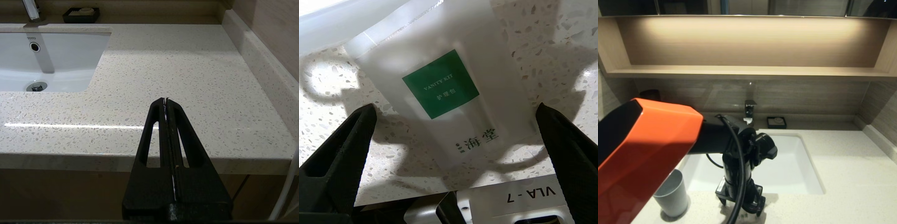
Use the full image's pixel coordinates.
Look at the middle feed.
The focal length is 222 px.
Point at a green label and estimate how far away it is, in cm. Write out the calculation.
Pixel: (441, 84)
Endpoints: (417, 99), (468, 71)
Size in pixels = √((468 - 417)² + (99 - 71)²) = 58 px
Real size ≈ 3.1 cm
Depth = focal length · real size / size in pixels = 222 · 3.1 / 58 = 11.9 cm
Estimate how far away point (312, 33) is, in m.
0.10
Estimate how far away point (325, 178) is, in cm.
8.1
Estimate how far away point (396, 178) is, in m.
0.17
